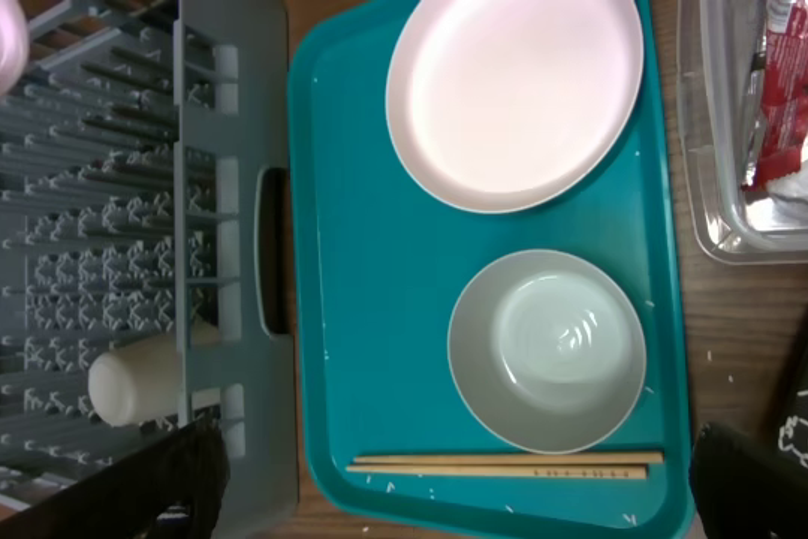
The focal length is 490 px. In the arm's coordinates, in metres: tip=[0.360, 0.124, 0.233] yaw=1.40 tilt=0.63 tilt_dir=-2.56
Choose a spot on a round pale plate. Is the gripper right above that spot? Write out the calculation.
Round pale plate: at (515, 72)
Where the gripper would land: (625, 330)
Gap right in the image ≈ -0.074 m
Gap up in the image ≈ 0.178 m
Image right, in the arm's axes = (cos(yaw), sin(yaw)) = (cos(1.40), sin(1.40)) = (0.170, 0.985)
Image up, in the arm's axes = (-sin(yaw), cos(yaw)) = (-0.985, 0.170)
Move = gap right · image right + gap up · image up = -0.074 · (0.170, 0.985) + 0.178 · (-0.985, 0.170) = (-0.188, -0.043) m
Goal = tip + move = (0.360, 0.124) + (-0.188, -0.043) = (0.172, 0.081) m
Distance to move = √((-0.188)² + (-0.043)²) = 0.193 m
Lined up (within 0.02 m)? 0.193 ≥ 0.02, so no
